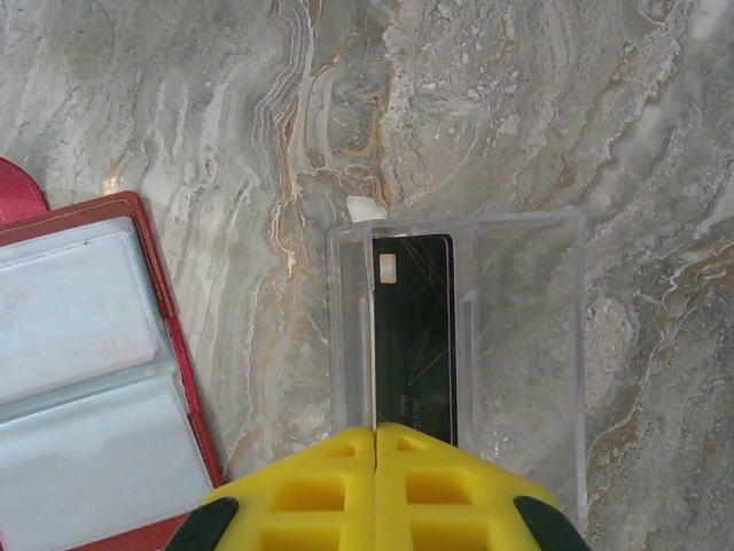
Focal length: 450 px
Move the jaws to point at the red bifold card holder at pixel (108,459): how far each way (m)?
To center the red bifold card holder on the tool axis, the gripper moves 0.116 meters left and 0.085 meters down.
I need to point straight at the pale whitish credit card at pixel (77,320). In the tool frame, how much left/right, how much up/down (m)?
The in-plane displacement from the gripper axis to the pale whitish credit card at pixel (77,320) amounts to 0.125 meters left and 0.026 meters down.
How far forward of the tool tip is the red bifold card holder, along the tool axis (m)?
In the gripper's forward direction, the gap from the tips to the red bifold card holder measures 0.074 meters.
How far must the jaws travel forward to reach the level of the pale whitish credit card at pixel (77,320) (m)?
Counting only the direction the gripper points, the pale whitish credit card at pixel (77,320) is ahead of the jaw tips by 0.094 meters.
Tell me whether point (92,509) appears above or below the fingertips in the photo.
In the photo, point (92,509) is below the fingertips.
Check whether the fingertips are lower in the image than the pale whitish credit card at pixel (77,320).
Yes.
